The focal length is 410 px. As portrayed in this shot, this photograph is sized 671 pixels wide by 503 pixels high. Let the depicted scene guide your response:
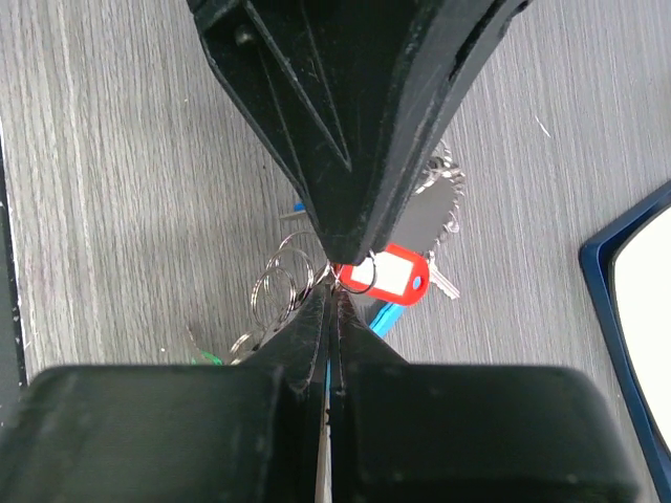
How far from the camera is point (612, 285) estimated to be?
33.9 cm

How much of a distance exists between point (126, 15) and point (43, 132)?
75 mm

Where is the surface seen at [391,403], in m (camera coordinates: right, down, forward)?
(0.004, 0.012, 0.032)

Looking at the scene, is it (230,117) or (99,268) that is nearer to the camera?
(99,268)

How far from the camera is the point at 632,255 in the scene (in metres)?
0.356

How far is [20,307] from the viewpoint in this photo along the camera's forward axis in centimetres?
18.4

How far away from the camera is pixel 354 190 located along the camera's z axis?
0.358ft

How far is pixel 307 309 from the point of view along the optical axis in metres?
0.119

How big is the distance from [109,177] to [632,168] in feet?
1.493

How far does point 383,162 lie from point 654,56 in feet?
1.654

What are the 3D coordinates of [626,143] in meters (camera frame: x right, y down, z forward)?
(0.285, -0.107, 0.401)

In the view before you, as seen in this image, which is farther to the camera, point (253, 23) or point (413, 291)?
point (413, 291)

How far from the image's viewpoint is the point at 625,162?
0.398m

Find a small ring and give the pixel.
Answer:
(356, 275)

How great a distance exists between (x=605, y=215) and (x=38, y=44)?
1.435 ft

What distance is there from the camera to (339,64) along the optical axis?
9.0 centimetres

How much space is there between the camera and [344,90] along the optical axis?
0.305ft

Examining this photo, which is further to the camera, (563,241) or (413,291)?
(563,241)
